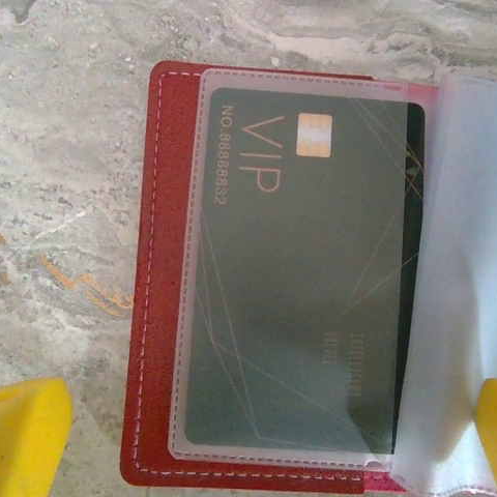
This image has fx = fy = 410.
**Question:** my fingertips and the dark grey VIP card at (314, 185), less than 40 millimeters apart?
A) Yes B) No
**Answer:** B

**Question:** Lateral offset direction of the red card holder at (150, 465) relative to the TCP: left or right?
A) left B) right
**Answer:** A

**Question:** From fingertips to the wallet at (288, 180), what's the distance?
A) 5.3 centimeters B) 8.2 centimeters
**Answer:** A

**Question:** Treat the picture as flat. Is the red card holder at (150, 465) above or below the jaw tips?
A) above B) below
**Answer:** B

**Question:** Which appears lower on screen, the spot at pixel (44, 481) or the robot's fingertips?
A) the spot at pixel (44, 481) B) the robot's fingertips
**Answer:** A

